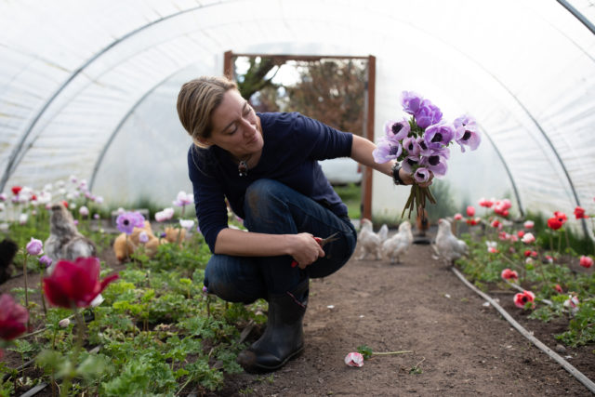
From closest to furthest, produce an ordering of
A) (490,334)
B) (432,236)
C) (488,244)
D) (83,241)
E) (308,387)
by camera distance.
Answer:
(308,387) < (490,334) < (83,241) < (488,244) < (432,236)

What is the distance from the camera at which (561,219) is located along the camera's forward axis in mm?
3225

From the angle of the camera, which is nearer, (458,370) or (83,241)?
(458,370)

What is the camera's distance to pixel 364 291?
12.3 ft

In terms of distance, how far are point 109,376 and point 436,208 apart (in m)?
5.44

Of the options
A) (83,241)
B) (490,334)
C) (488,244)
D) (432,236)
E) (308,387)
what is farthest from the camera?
(432,236)

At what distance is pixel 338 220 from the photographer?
2404 mm

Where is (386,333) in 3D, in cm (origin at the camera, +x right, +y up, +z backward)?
(49, -74, -272)

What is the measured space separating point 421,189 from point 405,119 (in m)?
0.30

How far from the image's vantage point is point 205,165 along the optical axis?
215cm

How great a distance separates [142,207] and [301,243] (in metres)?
5.40

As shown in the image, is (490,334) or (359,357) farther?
(490,334)

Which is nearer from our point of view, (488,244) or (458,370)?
(458,370)

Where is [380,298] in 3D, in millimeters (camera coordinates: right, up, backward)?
(591, -713, -3508)

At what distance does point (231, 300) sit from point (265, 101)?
8.35 meters

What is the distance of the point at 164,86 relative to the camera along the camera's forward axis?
6715 mm

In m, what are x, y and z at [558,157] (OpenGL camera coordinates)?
(2.49, 0.39, -4.71)

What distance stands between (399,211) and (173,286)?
13.8 feet

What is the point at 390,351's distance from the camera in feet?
8.01

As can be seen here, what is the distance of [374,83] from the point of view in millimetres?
6441

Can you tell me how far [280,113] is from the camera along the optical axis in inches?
90.0

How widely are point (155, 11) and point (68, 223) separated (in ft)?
8.18

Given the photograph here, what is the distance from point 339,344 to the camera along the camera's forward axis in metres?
2.54
